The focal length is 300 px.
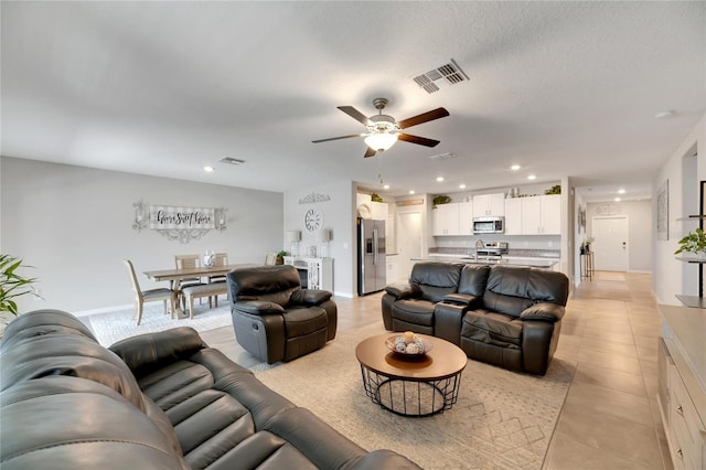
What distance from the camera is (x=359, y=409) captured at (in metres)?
2.34

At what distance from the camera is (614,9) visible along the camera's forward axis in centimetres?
163

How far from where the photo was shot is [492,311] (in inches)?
142

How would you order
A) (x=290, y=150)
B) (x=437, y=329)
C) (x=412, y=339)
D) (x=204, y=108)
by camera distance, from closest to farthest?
(x=412, y=339) < (x=204, y=108) < (x=437, y=329) < (x=290, y=150)

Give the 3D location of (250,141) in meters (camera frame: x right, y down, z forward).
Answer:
(-1.33, -1.22, 3.86)

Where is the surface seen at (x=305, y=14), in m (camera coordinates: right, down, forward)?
(-0.27, -1.25, 1.68)

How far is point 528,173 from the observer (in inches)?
230

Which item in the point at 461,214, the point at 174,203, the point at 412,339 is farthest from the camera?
the point at 461,214

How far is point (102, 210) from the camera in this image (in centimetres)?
538

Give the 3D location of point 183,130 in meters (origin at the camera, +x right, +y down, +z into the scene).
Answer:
(-1.98, -1.22, 3.45)

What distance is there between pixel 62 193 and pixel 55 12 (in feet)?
15.3

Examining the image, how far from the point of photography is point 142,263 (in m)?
5.84

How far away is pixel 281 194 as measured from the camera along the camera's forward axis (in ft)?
27.0

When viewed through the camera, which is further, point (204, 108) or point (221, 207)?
point (221, 207)

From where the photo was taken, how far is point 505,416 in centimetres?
224

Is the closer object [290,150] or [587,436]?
[587,436]

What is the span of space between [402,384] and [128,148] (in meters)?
4.63

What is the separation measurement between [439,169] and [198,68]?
424 cm

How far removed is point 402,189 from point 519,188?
2805 mm

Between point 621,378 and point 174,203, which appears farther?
point 174,203

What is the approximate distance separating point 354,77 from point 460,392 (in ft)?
9.12

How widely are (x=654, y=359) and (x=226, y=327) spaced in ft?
17.5

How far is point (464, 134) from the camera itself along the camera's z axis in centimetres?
360
